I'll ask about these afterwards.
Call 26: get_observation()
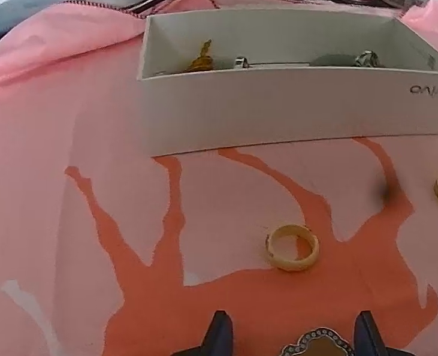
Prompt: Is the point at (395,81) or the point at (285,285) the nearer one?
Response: the point at (285,285)

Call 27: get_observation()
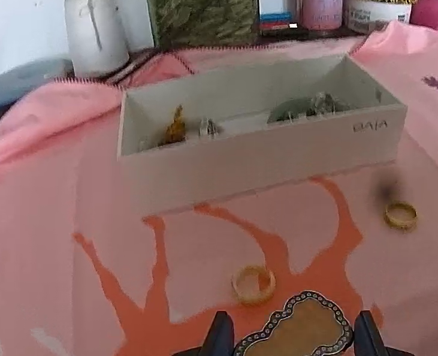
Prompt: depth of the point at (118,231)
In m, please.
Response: 0.227m

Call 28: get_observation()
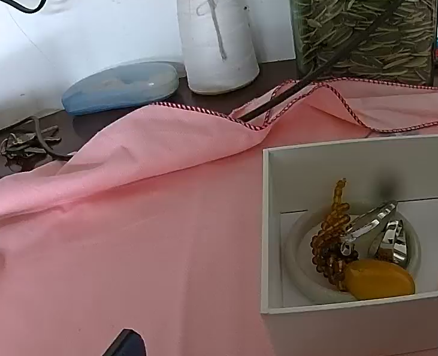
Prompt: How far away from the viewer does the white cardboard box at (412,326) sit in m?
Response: 0.112m

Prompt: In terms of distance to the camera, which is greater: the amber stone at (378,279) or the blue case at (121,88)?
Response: the blue case

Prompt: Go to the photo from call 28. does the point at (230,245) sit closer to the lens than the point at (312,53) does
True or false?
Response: true

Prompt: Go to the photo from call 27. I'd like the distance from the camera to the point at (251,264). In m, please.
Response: 0.194m

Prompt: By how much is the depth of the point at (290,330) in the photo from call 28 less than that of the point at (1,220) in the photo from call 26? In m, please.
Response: 0.050m

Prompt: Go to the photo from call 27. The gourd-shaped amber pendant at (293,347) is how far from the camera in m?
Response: 0.109m

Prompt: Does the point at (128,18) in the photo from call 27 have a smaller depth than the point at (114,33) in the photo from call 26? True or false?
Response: false

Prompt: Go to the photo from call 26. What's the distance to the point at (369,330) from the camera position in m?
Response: 0.096m

